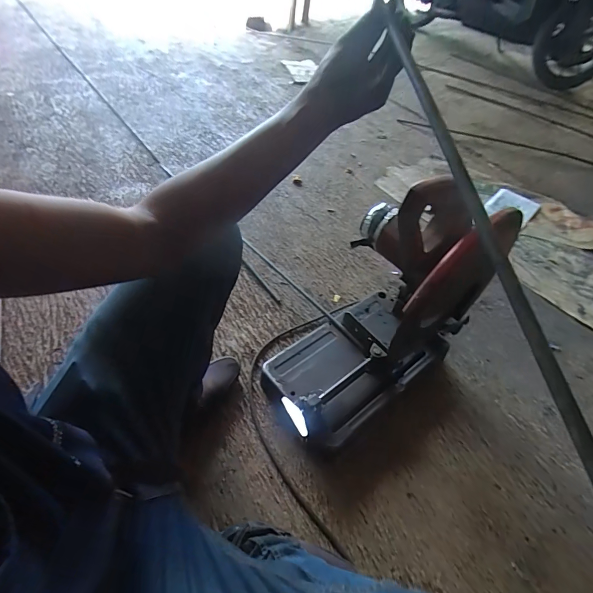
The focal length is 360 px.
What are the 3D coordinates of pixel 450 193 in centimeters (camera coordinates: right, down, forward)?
(24.8, -16.5, 58.4)

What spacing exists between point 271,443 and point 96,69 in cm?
238.9

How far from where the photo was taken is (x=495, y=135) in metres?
2.155

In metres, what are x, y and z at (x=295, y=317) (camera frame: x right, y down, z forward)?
(-0.002, 0.061, 1.069)

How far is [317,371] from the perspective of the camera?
865 mm

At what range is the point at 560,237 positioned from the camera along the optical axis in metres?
1.520

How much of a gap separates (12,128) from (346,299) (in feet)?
5.374

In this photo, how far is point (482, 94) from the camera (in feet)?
7.529

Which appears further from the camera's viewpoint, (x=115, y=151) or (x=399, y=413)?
(x=115, y=151)

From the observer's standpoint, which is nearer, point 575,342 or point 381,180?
point 575,342

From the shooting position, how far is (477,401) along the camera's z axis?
3.134 ft

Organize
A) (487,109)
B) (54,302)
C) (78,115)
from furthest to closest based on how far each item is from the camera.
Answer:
(487,109) → (78,115) → (54,302)

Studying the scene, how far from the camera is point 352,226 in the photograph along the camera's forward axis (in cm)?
138.0

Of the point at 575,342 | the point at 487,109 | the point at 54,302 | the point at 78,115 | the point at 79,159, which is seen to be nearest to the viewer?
the point at 54,302

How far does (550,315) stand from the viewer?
1.163m

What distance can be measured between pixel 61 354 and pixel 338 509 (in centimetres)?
75.5

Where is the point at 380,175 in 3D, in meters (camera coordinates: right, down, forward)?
(0.387, -0.560, 1.683)

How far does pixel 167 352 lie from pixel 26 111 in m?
1.759

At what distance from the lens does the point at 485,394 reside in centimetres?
96.8

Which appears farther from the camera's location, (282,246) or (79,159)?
(79,159)

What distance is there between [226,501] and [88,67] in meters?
2.448

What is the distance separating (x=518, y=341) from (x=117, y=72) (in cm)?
242.8

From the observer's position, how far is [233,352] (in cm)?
96.0
